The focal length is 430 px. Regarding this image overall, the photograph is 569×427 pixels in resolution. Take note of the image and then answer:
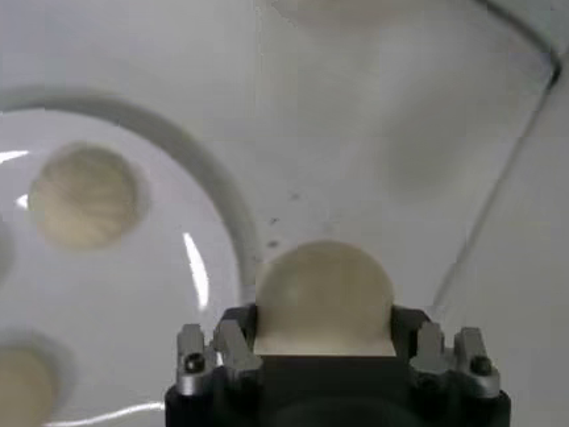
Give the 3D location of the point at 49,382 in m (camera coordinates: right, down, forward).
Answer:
(-0.227, 0.163, 0.424)

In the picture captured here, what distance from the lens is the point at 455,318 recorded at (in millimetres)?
515

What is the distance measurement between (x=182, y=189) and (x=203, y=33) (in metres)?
0.15

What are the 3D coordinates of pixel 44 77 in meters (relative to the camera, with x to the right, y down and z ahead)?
(-0.213, -0.121, 0.389)

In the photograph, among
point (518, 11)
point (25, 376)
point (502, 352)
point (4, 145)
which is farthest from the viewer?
point (502, 352)

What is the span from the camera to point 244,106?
1.409ft

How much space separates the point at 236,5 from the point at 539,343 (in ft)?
1.80

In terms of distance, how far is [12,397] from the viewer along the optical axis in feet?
1.34

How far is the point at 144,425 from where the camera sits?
1.485 feet

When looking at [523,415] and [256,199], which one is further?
[523,415]

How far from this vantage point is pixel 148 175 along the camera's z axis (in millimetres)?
406

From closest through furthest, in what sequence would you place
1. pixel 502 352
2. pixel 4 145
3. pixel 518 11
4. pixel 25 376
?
pixel 4 145, pixel 25 376, pixel 518 11, pixel 502 352

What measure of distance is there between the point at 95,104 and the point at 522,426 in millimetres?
650

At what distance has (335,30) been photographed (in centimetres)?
43.9

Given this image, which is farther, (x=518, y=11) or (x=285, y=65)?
(x=518, y=11)

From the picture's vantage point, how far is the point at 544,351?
556 mm

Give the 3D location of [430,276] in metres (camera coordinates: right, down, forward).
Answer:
(0.171, 0.073, 0.499)

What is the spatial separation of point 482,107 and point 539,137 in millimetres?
87

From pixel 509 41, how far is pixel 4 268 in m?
0.58

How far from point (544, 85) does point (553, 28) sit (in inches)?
2.62

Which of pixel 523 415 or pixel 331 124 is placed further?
pixel 523 415

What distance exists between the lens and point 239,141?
43.3cm

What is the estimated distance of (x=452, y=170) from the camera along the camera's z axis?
490mm
